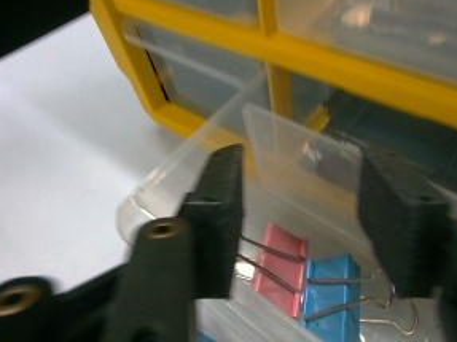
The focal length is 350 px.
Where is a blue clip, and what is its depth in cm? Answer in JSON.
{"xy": [333, 325], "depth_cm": 14.9}
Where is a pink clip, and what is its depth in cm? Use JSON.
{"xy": [284, 266], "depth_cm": 17.6}
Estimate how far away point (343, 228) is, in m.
0.223
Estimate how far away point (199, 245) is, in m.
0.074
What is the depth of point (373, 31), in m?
0.135
